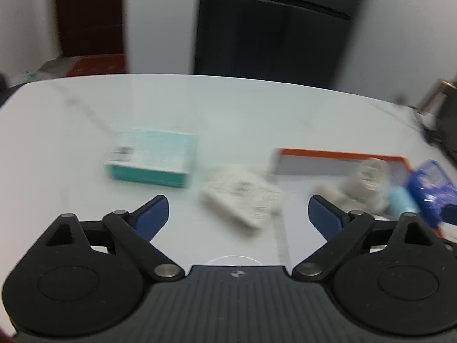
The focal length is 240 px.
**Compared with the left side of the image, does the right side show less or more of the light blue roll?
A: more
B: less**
A

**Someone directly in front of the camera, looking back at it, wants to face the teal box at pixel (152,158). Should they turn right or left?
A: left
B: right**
B

